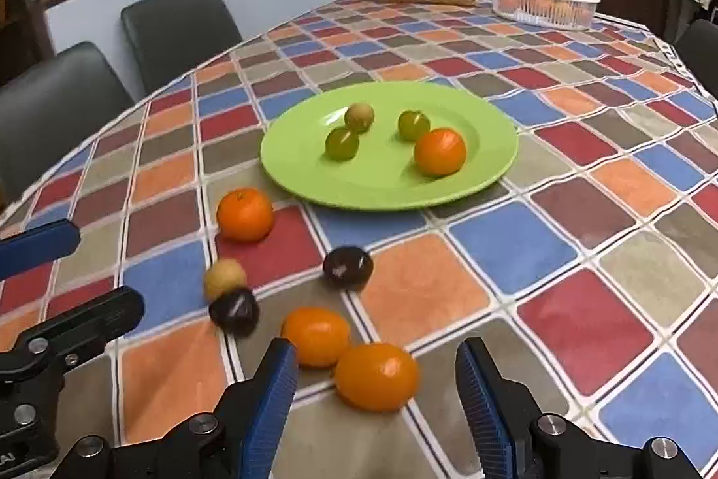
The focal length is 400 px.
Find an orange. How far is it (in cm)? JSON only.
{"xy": [375, 376], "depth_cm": 16.8}
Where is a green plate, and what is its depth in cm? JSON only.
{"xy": [379, 179], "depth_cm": 30.9}
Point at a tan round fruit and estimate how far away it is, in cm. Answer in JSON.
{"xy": [227, 276], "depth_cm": 22.2}
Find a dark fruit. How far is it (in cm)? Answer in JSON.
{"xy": [234, 312], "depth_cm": 20.6}
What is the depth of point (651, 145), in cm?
34.8
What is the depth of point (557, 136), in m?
0.359
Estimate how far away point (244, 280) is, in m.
0.229
